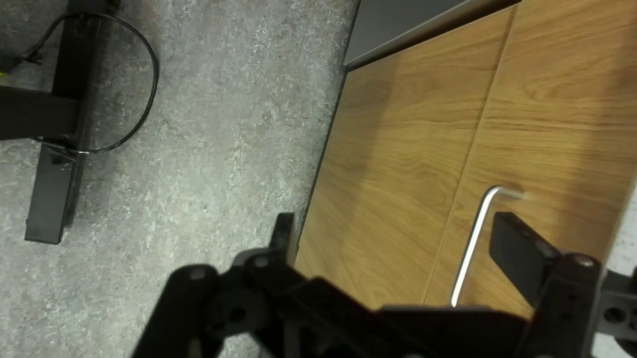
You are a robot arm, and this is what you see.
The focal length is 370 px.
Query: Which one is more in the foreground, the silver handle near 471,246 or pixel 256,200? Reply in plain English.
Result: The silver handle near 471,246 is closest.
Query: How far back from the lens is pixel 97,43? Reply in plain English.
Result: Maybe 0.834 meters.
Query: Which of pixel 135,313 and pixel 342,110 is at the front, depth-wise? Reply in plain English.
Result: Pixel 342,110 sits closer.
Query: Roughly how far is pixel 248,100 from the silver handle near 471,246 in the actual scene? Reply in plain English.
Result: Around 0.801 meters.
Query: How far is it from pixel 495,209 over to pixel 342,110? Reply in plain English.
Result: About 0.606 meters, straight-line.
